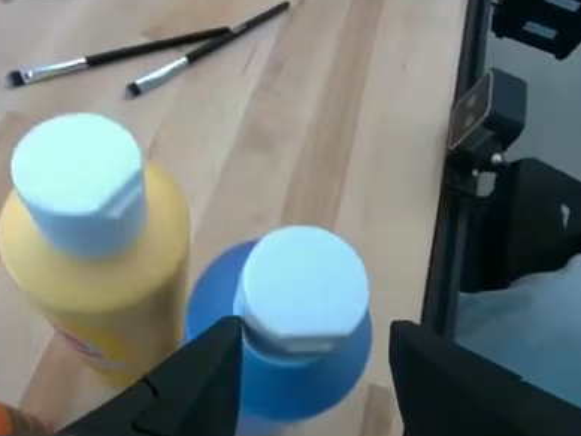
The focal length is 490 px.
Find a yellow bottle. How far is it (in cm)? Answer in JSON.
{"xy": [94, 214], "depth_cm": 10.5}
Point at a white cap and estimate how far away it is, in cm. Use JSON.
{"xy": [78, 159], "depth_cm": 10.7}
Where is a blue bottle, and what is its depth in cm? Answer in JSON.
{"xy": [287, 279], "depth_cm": 10.6}
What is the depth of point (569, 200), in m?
0.688
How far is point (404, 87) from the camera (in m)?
0.382
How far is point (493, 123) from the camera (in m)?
0.303
